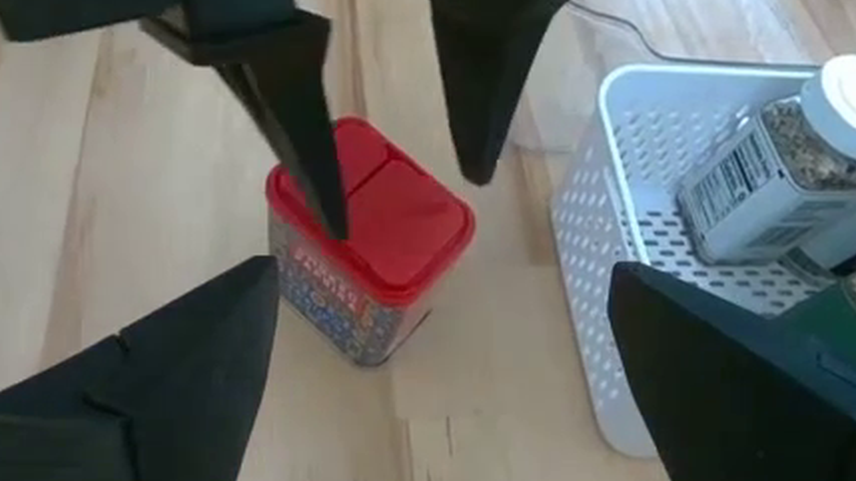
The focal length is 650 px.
The forward offset of the red-lidded jar near 364,266 from the gripper's fingertips along the gripper's axis is 3.5 inches.
Taken left-right from the claw, the red-lidded jar near 364,266 is located 0.8 inches left.
